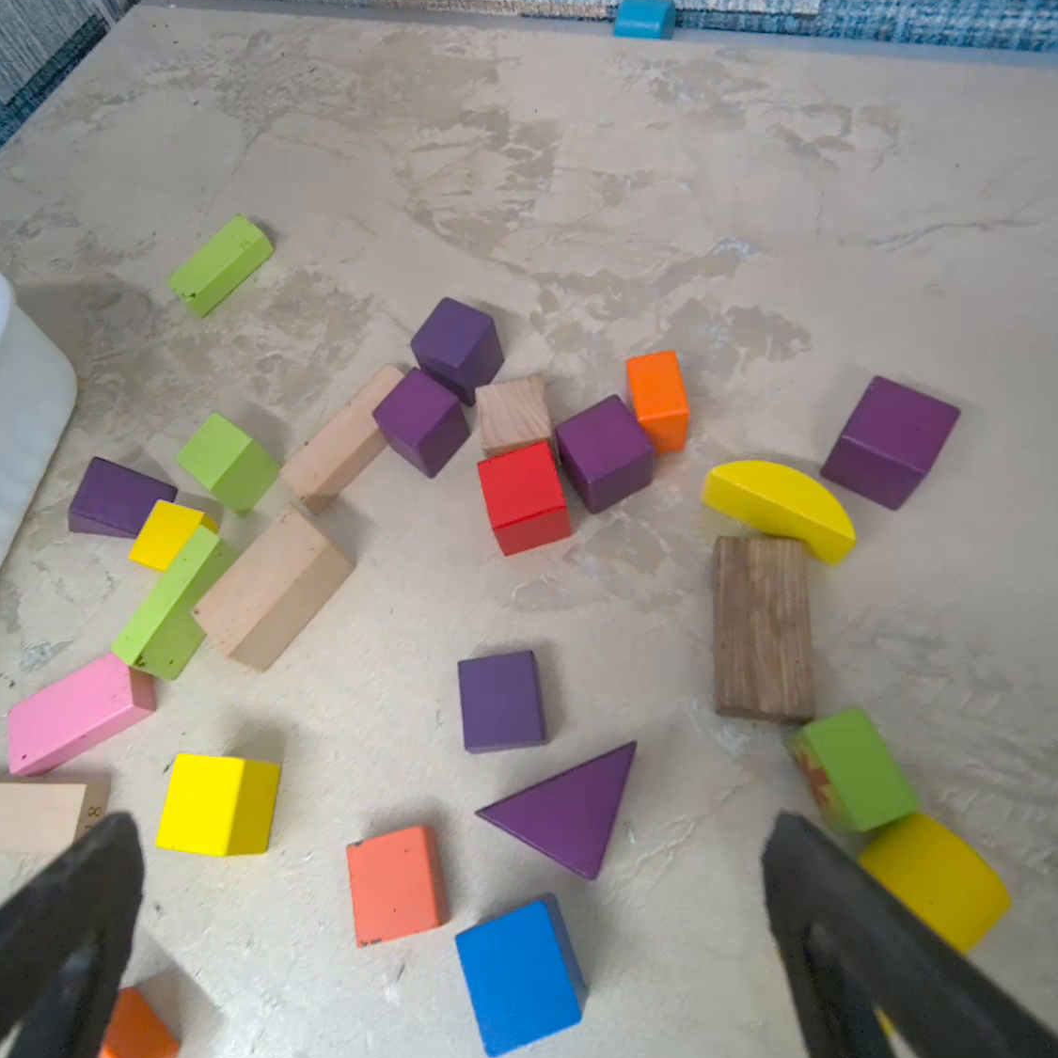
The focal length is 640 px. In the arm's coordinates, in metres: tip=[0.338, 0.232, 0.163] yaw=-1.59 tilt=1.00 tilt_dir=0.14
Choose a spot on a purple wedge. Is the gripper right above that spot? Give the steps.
Purple wedge: at (568, 807)
Spot straight below the gripper: (557, 879)
Offset right in the picture: about 0.008 m
Offset up in the picture: about 0.019 m
Picture right, in the arm's axes = (cos(yaw), sin(yaw)) = (cos(-1.59), sin(-1.59)) = (-0.019, -1.000)
Picture up, in the arm's axes = (-sin(yaw), cos(yaw)) = (1.000, -0.019)
Move = offset right * picture right + offset up * picture up = 0.008 * (-0.019, -1.000) + 0.019 * (1.000, -0.019) = (0.019, -0.008) m
Goal = tip + move = (0.338, 0.232) + (0.019, -0.008) = (0.357, 0.224) m
Length of the move = sqrt(0.019^2 + (-0.008)^2) = 0.021 m
Lined up (within 0.02 m)? 0.021 >= 0.02, so no
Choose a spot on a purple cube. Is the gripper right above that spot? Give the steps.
Purple cube: at (498, 703)
Spot straight below the gripper: (557, 879)
Offset right in the picture: about -0.016 m
Offset up in the picture: about 0.053 m
Picture right, in the arm's axes = (cos(yaw), sin(yaw)) = (cos(-1.59), sin(-1.59)) = (-0.019, -1.000)
Picture up, in the arm's axes = (-sin(yaw), cos(yaw)) = (1.000, -0.019)
Move = offset right * picture right + offset up * picture up = -0.016 * (-0.019, -1.000) + 0.053 * (1.000, -0.019) = (0.053, 0.015) m
Goal = tip + move = (0.338, 0.232) + (0.053, 0.015) = (0.391, 0.247) m
Length of the move = sqrt(0.053^2 + 0.015^2) = 0.055 m
Lined up (within 0.02 m)? 0.055 >= 0.02, so no
